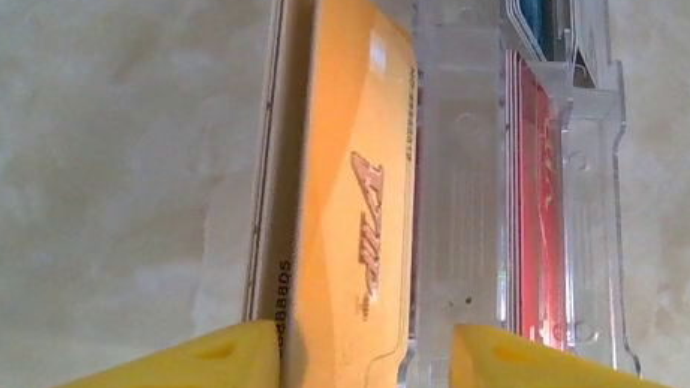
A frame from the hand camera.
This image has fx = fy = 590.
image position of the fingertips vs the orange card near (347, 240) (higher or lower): lower
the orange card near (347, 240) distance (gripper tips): 0.028 meters
